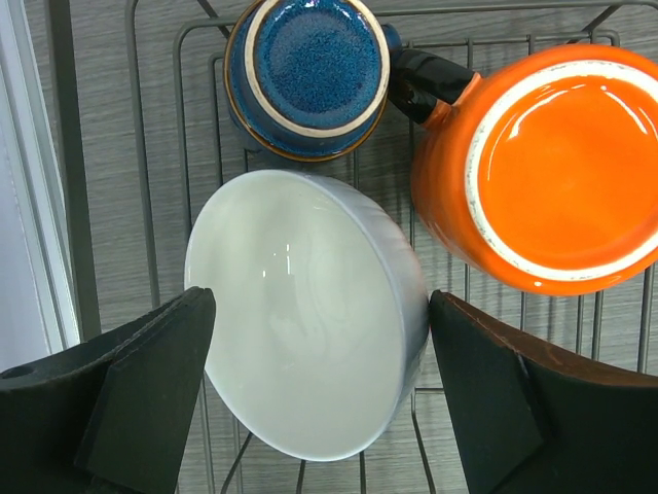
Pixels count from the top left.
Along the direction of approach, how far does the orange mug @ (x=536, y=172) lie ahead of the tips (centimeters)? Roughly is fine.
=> Approximately 2cm.
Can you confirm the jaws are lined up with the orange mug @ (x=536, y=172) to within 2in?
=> No.
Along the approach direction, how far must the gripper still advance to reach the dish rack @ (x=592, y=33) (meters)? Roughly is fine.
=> Roughly 0.15m.
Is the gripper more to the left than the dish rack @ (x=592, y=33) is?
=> Yes.
